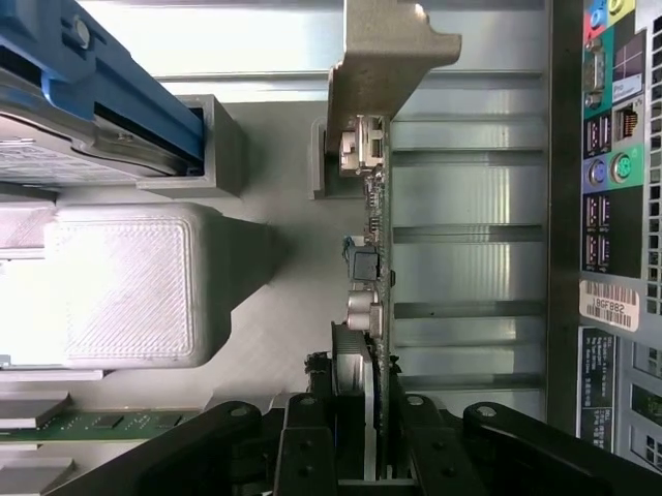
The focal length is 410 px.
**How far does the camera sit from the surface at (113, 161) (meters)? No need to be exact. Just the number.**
0.13

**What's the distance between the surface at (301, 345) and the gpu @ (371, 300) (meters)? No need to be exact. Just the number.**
0.09

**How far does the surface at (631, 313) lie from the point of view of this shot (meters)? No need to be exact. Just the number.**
0.17

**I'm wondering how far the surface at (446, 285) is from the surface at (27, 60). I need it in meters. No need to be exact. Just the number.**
0.19

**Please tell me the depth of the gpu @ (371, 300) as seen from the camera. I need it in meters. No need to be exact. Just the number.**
0.13

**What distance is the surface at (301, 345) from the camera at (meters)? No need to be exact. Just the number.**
0.21

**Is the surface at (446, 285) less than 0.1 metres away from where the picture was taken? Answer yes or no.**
No

